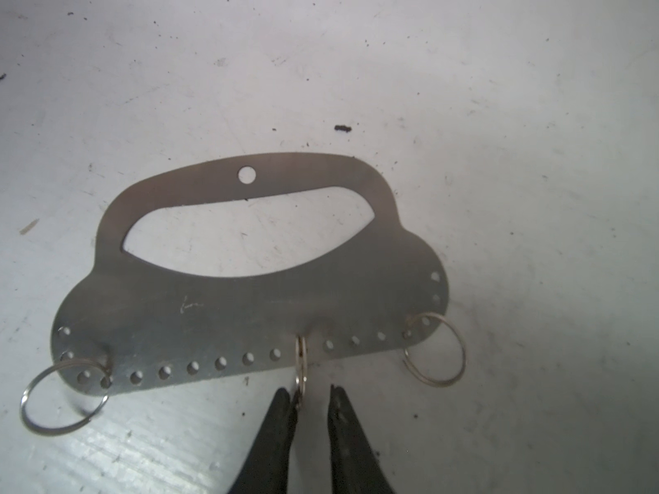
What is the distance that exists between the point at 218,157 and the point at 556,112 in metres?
0.163

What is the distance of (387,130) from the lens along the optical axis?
131mm

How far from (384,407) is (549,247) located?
0.095 metres

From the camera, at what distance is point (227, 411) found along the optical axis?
100 millimetres

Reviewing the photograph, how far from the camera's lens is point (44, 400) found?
94mm

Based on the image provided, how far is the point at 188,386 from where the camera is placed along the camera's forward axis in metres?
0.100

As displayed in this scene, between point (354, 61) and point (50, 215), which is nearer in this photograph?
point (50, 215)

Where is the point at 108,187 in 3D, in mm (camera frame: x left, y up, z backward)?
(95, 24, -112)

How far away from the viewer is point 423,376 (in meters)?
0.107

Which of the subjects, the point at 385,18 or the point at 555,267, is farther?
the point at 385,18

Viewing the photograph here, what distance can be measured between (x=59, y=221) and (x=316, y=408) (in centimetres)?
12.6

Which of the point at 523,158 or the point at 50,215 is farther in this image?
the point at 523,158

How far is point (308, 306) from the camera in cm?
11.0

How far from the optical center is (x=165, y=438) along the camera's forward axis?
9.6 cm

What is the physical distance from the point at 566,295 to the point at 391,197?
0.081 meters

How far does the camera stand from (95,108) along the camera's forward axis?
11.9 cm

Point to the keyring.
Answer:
(301, 362)

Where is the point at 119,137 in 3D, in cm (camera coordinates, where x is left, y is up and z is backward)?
(9.5, 4.6, -11.8)
